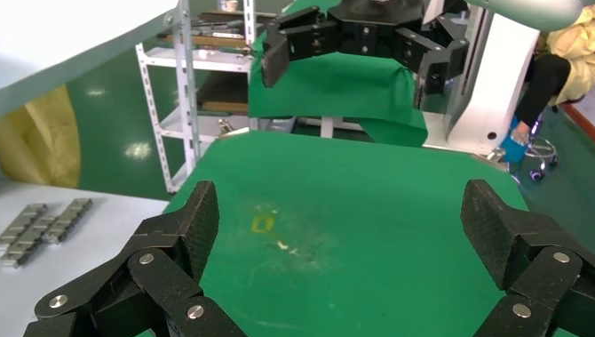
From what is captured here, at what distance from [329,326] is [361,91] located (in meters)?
1.106

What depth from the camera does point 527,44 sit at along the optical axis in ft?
5.296

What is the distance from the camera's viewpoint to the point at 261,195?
659 mm

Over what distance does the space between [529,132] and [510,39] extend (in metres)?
0.560

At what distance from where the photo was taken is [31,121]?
2.649 feet

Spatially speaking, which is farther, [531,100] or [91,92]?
[91,92]

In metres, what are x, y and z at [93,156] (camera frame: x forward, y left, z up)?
(2.201, 1.141, 0.070)

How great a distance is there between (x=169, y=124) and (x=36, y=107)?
1074 mm

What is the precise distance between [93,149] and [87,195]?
5.316ft

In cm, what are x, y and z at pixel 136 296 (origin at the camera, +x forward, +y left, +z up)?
(10.2, 4.2, -3.3)

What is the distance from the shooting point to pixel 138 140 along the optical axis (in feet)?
7.700

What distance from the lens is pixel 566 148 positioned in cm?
265.1

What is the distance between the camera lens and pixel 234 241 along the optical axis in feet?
1.848

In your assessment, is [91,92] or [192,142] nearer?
[192,142]

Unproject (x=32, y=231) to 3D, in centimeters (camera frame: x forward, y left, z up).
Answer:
(70.6, 47.4, -11.3)

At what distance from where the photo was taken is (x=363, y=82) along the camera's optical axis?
141.1 centimetres

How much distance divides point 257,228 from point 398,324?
0.798 ft

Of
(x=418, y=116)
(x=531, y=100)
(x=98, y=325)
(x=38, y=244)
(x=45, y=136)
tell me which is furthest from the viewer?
(x=531, y=100)

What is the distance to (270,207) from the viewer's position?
63.0cm

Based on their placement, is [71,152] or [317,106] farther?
[317,106]

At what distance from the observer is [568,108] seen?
3060mm

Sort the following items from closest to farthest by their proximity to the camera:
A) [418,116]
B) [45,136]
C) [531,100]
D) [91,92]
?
[45,136] < [418,116] < [531,100] < [91,92]

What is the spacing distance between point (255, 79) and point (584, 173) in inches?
88.27
